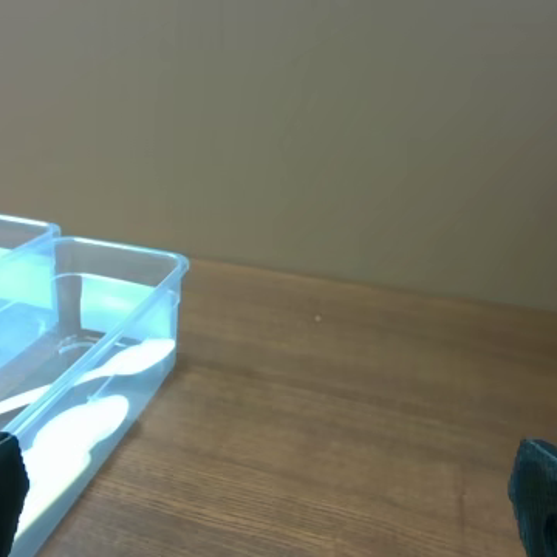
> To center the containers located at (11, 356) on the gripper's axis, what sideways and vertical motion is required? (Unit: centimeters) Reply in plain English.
The alignment correction needed for the containers located at (11, 356) in the gripper frame is 22.4 cm left and 17.1 cm down.
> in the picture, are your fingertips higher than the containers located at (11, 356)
No.
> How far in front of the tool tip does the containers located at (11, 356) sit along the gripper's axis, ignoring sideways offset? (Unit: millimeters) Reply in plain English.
Ignoring sideways offset, the containers located at (11, 356) is ahead of the fingertips along the tool axis by 292 mm.
